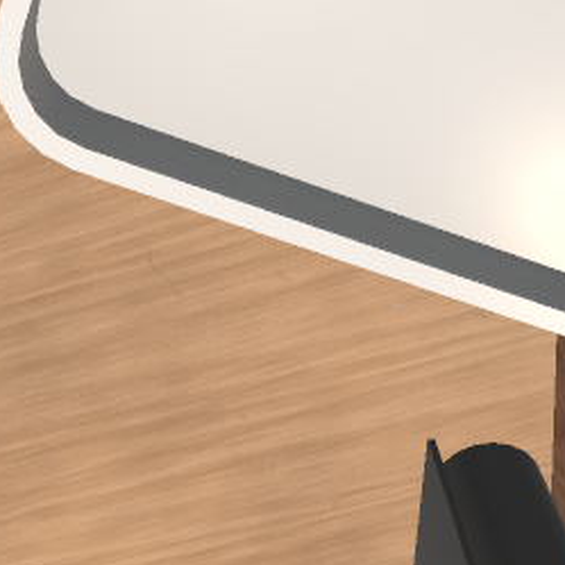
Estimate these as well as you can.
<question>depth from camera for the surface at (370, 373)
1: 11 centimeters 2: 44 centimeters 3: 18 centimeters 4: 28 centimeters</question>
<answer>4: 28 centimeters</answer>
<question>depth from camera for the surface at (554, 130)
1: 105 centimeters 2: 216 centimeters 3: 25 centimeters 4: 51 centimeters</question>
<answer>3: 25 centimeters</answer>
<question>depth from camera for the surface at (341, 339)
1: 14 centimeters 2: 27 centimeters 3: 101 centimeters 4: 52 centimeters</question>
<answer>2: 27 centimeters</answer>
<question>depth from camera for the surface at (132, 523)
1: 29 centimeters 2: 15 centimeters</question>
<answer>1: 29 centimeters</answer>
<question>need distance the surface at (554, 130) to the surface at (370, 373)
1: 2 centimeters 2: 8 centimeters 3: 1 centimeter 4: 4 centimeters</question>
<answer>2: 8 centimeters</answer>
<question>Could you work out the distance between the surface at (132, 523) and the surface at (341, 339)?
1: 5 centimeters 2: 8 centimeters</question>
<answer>2: 8 centimeters</answer>
